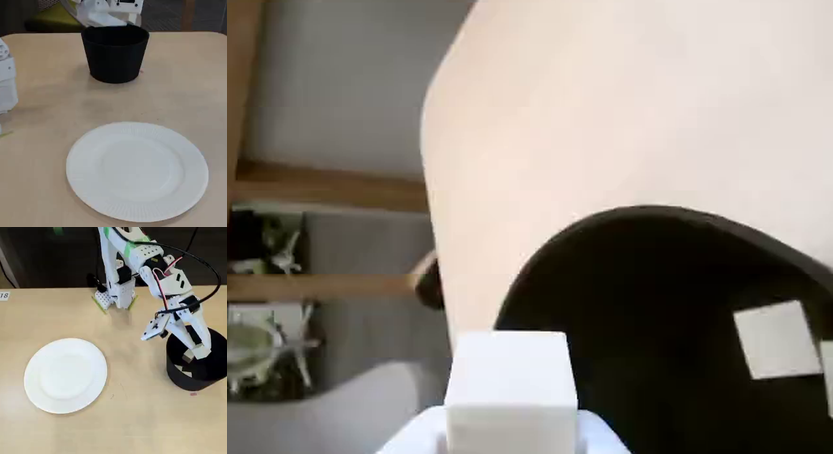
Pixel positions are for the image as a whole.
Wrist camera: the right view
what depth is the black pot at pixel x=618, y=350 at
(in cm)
20.4 centimetres
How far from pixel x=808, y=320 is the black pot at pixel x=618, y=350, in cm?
6.8 centimetres
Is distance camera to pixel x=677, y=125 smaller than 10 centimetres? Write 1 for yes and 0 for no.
0
